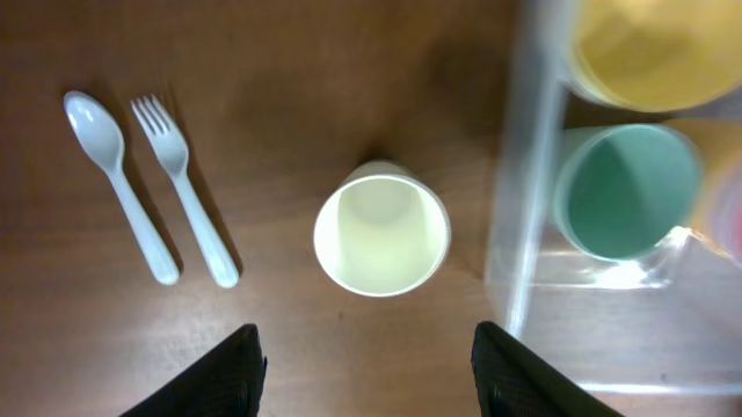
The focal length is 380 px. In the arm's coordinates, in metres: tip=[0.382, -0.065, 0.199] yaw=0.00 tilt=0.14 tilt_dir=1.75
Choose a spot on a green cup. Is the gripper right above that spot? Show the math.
Green cup: at (638, 150)
Going straight down, the gripper lands at: (378, 170)
Error right in the image: about 0.137 m
Error up in the image: about 0.032 m
Image right, in the arm's axes = (cos(yaw), sin(yaw)) = (cos(0.00), sin(0.00)) = (1.000, 0.000)
Image up, in the arm's axes = (-sin(yaw), cos(yaw)) = (0.000, 1.000)
Move = error right * image right + error up * image up = 0.137 * (1.000, 0.000) + 0.032 * (0.000, 1.000) = (0.137, 0.032) m
New position = tip + move = (0.382, -0.065) + (0.137, 0.032) = (0.519, -0.033) m
Length of the move = sqrt(0.137^2 + 0.032^2) = 0.141 m
Lined up (within 0.02 m)? 0.141 >= 0.02, so no
